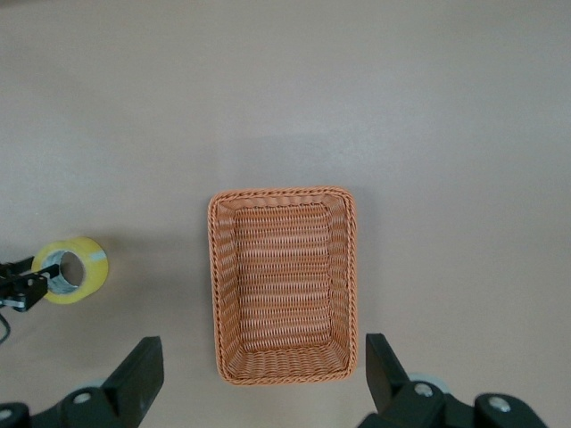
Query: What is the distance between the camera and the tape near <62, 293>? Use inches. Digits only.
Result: 22.5
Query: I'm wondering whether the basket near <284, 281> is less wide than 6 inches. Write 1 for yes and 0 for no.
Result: 0
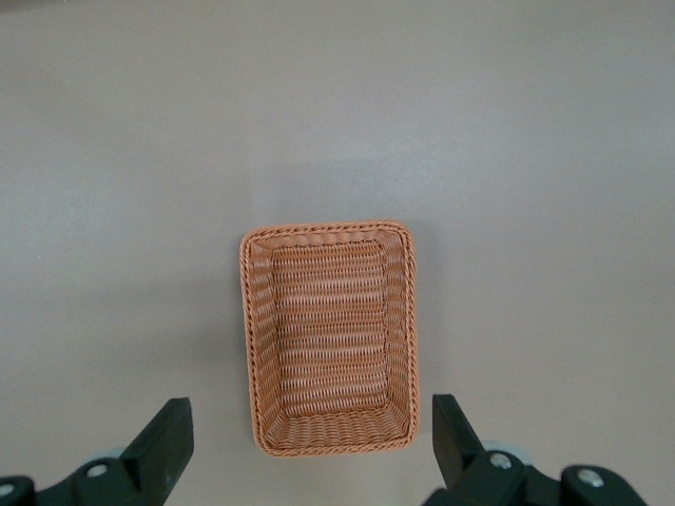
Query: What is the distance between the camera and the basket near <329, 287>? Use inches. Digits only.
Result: 24.8
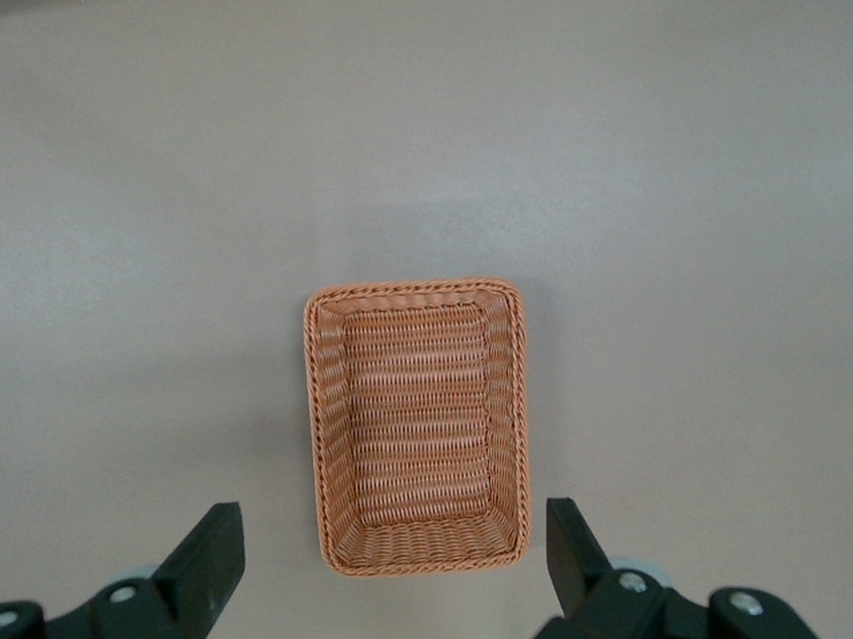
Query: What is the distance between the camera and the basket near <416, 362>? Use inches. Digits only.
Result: 24.8
